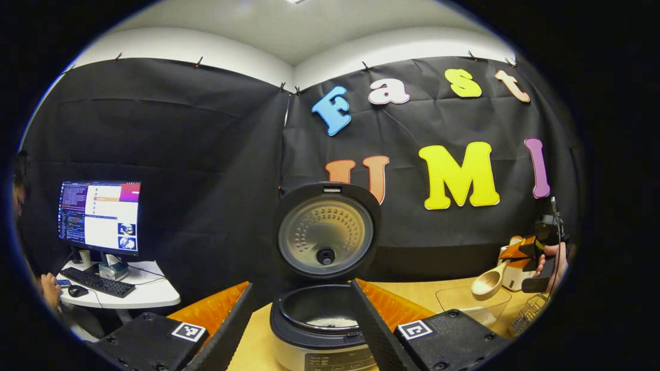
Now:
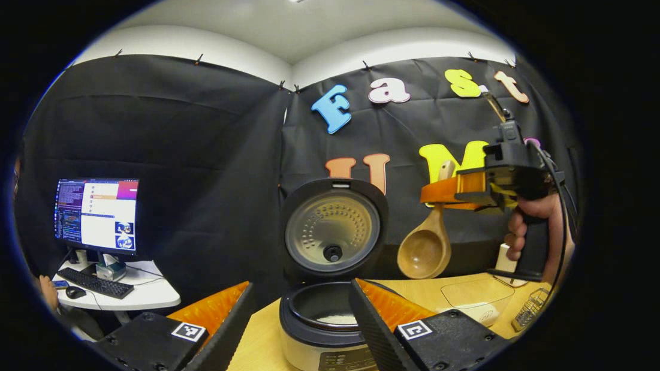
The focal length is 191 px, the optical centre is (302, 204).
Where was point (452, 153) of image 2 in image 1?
[452, 154]
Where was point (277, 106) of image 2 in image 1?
[277, 108]
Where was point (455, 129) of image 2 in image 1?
[455, 130]
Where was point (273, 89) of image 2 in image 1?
[273, 91]
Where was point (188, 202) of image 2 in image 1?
[189, 204]
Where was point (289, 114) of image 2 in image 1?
[290, 116]
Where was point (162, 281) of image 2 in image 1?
[163, 281]
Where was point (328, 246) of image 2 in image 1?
[321, 249]
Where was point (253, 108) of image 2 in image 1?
[254, 111]
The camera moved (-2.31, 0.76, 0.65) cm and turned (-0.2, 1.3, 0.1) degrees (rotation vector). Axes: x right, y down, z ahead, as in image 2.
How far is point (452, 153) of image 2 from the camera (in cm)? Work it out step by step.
In image 1: (452, 154)
Lens distortion: too large to triangulate
Estimated depth ≈ 57.6 cm
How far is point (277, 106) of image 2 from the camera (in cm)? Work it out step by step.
In image 1: (277, 108)
Lens distortion: too large to triangulate
Estimated depth ≈ 109.0 cm
